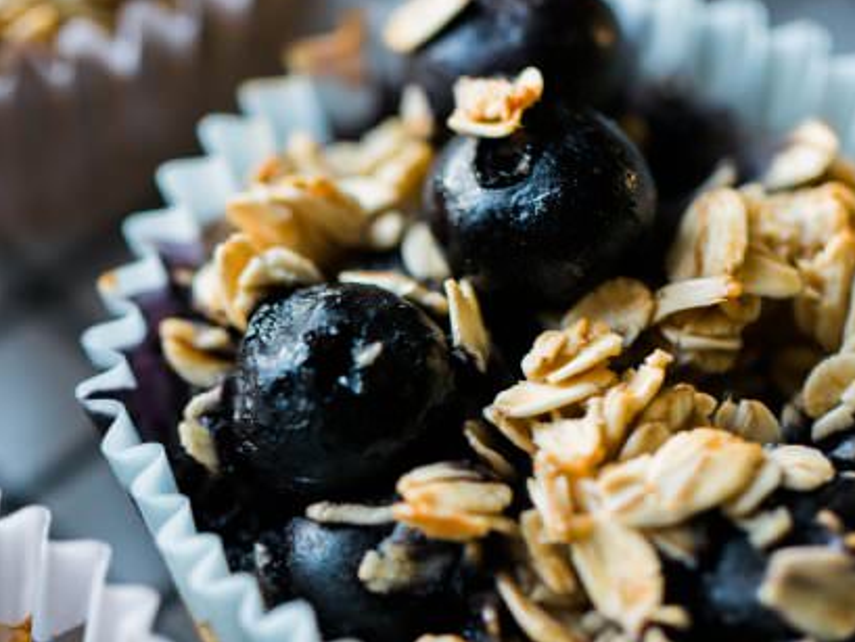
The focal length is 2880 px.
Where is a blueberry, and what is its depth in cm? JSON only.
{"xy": [527, 36], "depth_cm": 21.9}
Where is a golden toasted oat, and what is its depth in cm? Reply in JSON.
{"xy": [619, 574], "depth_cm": 19.4}
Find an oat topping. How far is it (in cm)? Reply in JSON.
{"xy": [452, 502], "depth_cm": 19.8}
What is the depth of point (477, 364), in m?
0.21
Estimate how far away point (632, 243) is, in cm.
21.1
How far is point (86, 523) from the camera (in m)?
0.25
